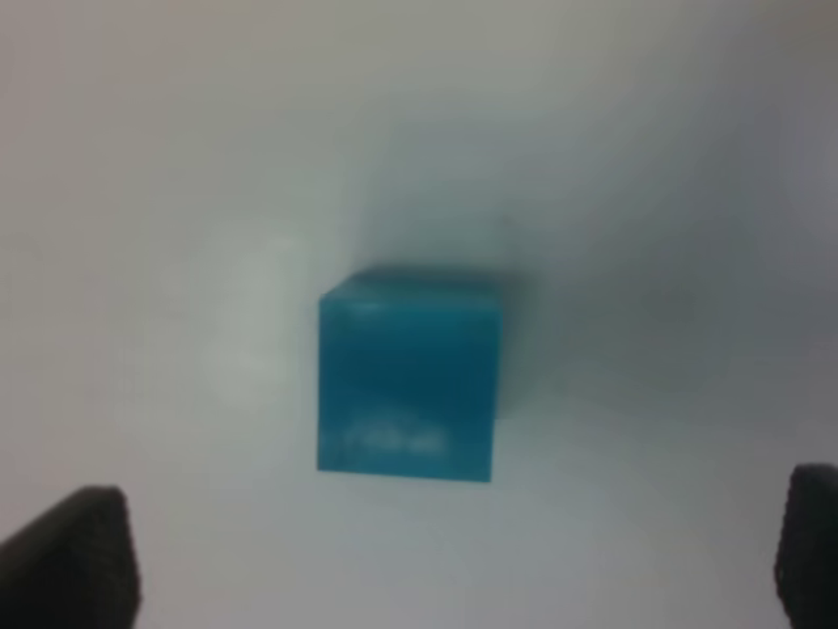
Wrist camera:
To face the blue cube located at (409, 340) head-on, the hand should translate 3 mm to the left and 1 mm up.
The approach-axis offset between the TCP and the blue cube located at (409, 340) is 60 mm.
